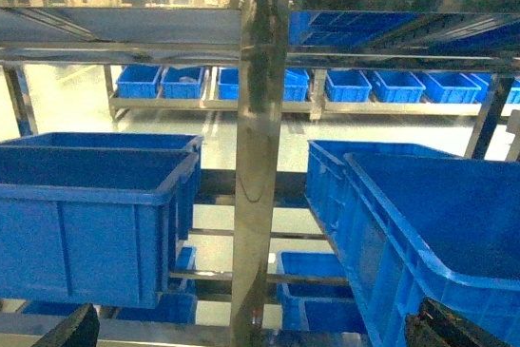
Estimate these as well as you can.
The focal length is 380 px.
Along the gripper's pointing direction, how far is the fingertip plane from the steel post at (254,221)? A rough figure will do.
Answer:
about 256mm
